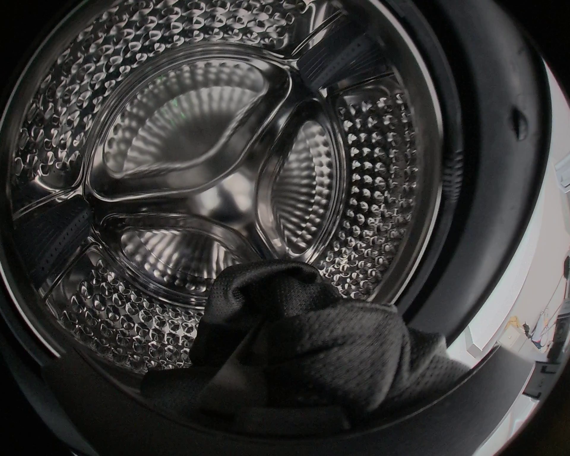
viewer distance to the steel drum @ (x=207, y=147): 19.6 centimetres
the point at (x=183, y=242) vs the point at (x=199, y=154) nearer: the point at (x=199, y=154)
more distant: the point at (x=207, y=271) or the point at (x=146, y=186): the point at (x=207, y=271)
